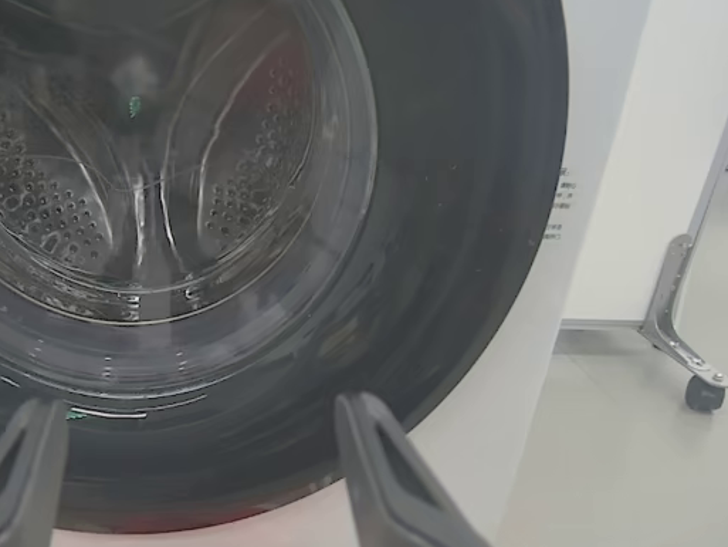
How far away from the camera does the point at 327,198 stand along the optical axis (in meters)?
0.43

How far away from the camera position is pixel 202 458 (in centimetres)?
42.3

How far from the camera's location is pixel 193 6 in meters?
0.39

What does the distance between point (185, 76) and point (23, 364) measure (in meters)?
0.20

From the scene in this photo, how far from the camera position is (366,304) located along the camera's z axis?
42.7 centimetres

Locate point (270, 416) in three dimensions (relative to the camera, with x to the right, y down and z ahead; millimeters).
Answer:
(-57, 89, 428)

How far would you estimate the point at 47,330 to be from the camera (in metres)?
0.42

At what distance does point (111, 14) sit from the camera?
1.253ft

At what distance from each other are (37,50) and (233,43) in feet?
0.37

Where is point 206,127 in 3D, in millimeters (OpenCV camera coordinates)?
(-95, -89, 423)

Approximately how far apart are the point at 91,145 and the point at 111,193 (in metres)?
0.03

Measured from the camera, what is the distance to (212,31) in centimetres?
39.8

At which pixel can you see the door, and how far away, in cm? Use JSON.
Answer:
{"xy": [109, 149], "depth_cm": 41.8}

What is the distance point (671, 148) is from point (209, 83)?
36.59 inches

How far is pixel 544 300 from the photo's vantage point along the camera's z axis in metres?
0.48
